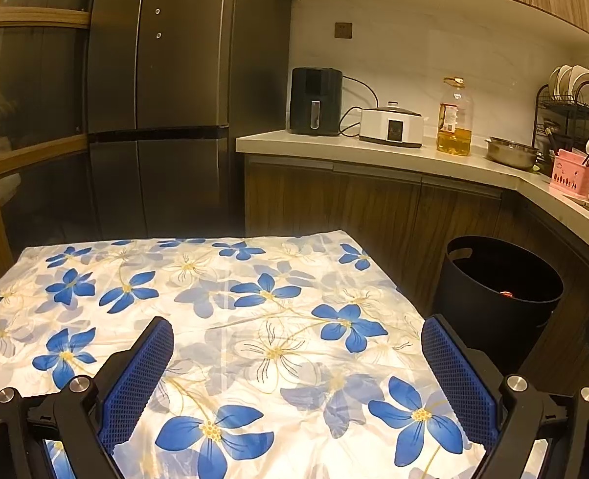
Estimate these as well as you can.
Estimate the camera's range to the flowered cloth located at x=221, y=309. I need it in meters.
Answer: 0.388 m.
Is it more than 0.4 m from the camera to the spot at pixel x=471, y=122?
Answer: Yes.
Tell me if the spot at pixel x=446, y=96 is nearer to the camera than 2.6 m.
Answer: Yes.
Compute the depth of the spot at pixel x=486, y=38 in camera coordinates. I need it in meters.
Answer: 1.022 m.
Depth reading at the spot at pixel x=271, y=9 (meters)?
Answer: 1.006 m.
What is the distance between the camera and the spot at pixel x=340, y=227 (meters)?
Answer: 1.039 m.
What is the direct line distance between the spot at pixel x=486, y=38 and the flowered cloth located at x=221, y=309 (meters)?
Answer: 1.638 m.
